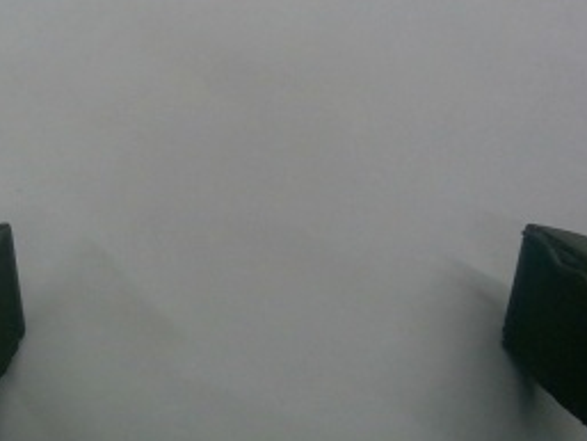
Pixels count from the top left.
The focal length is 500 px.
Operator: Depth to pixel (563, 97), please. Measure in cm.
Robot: About 13.1 cm.
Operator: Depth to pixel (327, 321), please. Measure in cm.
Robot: About 9.8 cm.
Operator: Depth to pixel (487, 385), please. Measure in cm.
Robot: About 9.7 cm.
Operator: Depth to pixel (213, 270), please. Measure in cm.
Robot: About 9.8 cm.
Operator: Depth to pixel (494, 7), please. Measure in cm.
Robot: About 14.3 cm.
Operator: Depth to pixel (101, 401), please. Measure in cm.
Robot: About 8.5 cm.
